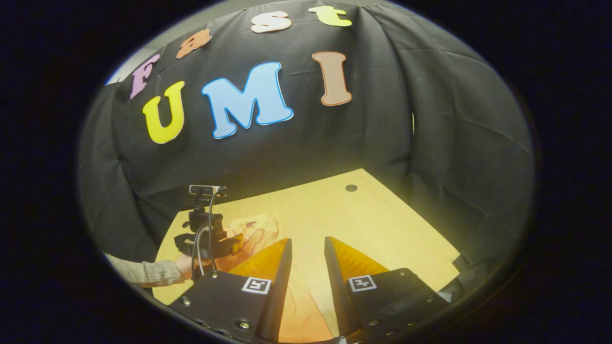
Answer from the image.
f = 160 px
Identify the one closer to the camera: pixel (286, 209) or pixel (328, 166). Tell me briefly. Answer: Pixel (286, 209) is in front.
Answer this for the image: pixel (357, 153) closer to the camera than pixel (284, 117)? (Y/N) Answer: N
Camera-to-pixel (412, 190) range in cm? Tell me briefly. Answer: Roughly 71.2cm.
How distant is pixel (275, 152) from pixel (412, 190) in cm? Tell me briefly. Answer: It's about 78.3cm.
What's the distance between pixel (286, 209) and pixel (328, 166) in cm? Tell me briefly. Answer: I'd say 36.9cm.
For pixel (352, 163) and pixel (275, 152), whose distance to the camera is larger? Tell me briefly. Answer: pixel (352, 163)
